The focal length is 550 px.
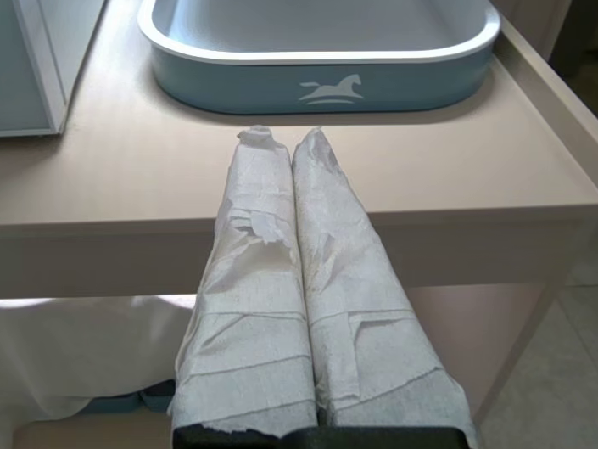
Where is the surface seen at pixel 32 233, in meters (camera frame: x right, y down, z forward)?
(-0.201, 0.007, 0.397)

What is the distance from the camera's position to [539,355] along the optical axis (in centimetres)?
138.0

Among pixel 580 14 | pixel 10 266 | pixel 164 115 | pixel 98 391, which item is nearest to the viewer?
pixel 10 266

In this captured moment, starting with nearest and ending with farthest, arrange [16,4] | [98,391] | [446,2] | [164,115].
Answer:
1. [16,4]
2. [164,115]
3. [446,2]
4. [98,391]

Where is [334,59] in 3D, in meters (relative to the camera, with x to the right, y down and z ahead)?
(0.029, -0.140, 0.468)

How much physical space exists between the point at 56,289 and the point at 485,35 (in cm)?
43.9

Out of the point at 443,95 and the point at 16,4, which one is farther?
the point at 443,95

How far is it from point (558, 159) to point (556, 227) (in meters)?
0.06

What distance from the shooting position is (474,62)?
0.50 m

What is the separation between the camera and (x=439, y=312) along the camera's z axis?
2.597 feet

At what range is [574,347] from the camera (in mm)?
1409

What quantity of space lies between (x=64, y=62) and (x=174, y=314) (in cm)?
32.1

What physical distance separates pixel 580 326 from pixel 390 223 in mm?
1224

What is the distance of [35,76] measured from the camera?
404 mm

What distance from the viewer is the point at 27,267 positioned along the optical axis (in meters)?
0.43

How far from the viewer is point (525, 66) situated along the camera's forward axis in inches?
21.11

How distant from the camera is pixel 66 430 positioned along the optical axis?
78.0cm

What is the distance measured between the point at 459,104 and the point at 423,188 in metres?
0.13

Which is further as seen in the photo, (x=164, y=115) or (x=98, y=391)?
(x=98, y=391)

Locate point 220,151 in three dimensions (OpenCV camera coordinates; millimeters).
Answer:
(-67, -62, 460)

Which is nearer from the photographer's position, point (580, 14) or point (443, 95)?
point (443, 95)

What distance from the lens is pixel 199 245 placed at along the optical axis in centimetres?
42.6

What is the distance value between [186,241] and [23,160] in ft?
0.52
